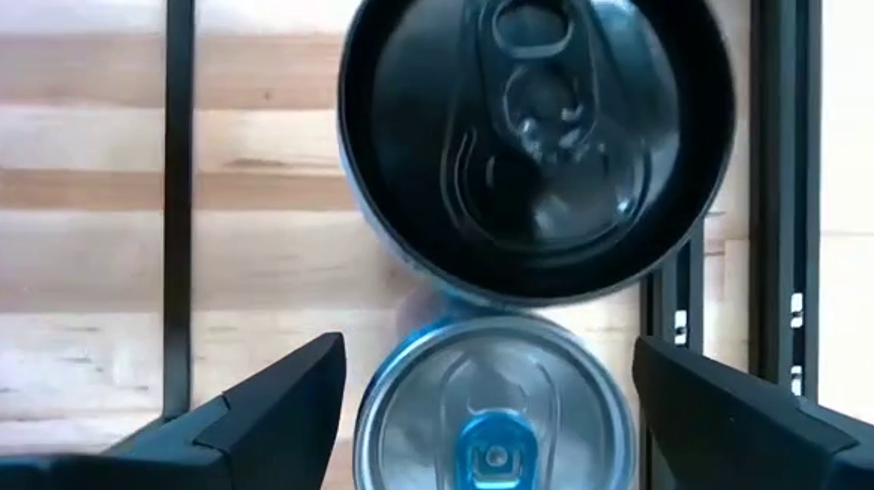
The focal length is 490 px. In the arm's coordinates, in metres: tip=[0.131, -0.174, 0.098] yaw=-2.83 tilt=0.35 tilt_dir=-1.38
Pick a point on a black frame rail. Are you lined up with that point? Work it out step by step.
Black frame rail: at (792, 252)
Going straight down, the gripper lands at: (469, 305)
Offset right in the image: about 0.150 m
Offset up in the image: about 0.024 m
Image right, in the arm's axes = (cos(yaw), sin(yaw)) = (cos(-2.83), sin(-2.83)) = (-0.952, -0.307)
Image up, in the arm's axes = (-sin(yaw), cos(yaw)) = (0.307, -0.952)
Move = offset right * image right + offset up * image up = 0.150 * (-0.952, -0.307) + 0.024 * (0.307, -0.952) = (-0.135, -0.069) m
Goal = tip + move = (0.131, -0.174) + (-0.135, -0.069) = (-0.004, -0.243) m
Distance to move = sqrt((-0.135)^2 + (-0.069)^2) = 0.152 m
Lined up (within 0.02 m)? 0.152 >= 0.02, so no
